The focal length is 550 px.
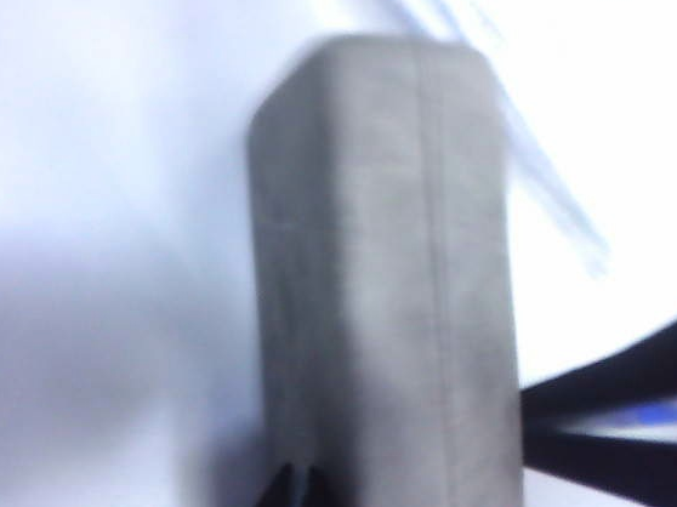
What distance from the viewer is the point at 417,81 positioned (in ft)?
0.251

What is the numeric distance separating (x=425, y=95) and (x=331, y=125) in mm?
14

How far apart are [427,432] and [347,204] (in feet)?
0.110

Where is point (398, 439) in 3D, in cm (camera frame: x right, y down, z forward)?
(0.8, 2.5, 7.5)

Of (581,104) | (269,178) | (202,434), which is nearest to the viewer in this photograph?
(269,178)

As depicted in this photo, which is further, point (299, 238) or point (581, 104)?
point (581, 104)

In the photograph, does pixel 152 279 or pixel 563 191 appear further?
pixel 563 191

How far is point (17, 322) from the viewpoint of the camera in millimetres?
116

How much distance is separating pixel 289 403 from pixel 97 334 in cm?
4.8

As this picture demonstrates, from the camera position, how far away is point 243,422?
142mm

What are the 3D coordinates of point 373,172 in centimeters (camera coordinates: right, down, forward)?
(0.5, -1.1, 7.4)

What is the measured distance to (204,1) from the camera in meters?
0.133

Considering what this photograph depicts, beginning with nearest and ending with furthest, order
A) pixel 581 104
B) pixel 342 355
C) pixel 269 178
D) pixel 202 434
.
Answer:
1. pixel 342 355
2. pixel 269 178
3. pixel 202 434
4. pixel 581 104

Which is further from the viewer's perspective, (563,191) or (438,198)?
(563,191)

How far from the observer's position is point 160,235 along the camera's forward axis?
13.0 cm

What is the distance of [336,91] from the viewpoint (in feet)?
0.241

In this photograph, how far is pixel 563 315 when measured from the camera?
0.204 meters

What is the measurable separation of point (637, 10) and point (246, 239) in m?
0.175

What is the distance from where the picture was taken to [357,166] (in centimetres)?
7.3

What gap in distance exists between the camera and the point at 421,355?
7.6 centimetres

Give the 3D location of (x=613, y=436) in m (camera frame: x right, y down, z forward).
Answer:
(0.047, 0.031, 0.094)

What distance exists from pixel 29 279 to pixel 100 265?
0.014 metres

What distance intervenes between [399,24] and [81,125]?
3.57 inches
